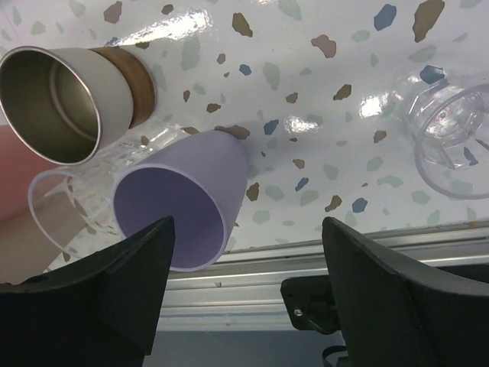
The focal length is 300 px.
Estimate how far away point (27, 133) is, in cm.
21.4
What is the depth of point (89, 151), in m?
0.224
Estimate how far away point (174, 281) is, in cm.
36.5
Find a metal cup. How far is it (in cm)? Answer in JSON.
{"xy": [69, 95], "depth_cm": 24.7}
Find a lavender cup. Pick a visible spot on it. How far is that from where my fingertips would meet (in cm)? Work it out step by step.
Where the fingertips would meet: pixel (247, 224), depth ≈ 14.9 cm
Lavender cup: pixel (183, 199), depth ≈ 23.8 cm
Ahead = object depth - fingertip depth = 23.8 - 14.9 = 8.9 cm
Right of the fingertips ≈ -5.1 cm
Down from the fingertips ≈ -0.9 cm
Distance = √(ahead² + right² + down²) = √(8.9² + (-5.1)² + (-0.9)²) = 10.3 cm
